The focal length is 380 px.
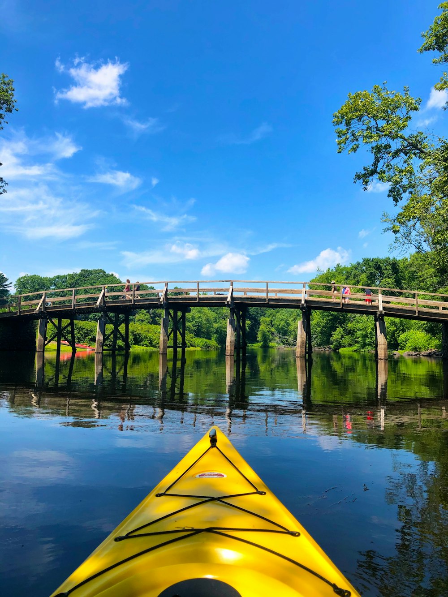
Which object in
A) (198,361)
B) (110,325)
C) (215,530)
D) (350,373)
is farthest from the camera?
(110,325)

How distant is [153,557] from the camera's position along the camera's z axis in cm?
220

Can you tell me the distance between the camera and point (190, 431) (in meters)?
7.11

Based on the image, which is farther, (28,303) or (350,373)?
(28,303)

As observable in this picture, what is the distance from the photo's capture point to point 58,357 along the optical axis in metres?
27.2

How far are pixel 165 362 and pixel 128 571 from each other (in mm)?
22043

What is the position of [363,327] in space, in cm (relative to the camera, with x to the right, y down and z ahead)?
(1940, 400, 5256)

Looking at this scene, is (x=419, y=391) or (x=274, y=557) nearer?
(x=274, y=557)

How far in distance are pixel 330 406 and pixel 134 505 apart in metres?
6.94

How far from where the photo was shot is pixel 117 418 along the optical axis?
26.8ft

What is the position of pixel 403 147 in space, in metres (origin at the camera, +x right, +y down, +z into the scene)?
(8.67, -7.32, 18.22)

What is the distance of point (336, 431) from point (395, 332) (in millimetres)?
44954

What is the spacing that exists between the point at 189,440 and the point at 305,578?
460cm

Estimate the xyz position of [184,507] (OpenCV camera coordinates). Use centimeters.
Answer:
(-30, 160, 289)

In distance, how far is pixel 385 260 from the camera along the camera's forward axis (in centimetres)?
6012

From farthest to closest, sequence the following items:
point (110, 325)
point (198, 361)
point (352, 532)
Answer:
point (110, 325) > point (198, 361) > point (352, 532)

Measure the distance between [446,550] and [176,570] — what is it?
246cm

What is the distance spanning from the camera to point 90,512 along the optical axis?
12.7 feet

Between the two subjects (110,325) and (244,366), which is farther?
(110,325)

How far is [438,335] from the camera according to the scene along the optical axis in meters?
35.7

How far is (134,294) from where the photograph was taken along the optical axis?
25281 mm

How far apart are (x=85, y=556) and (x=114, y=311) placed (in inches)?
1025

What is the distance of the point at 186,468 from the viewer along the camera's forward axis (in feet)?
12.5
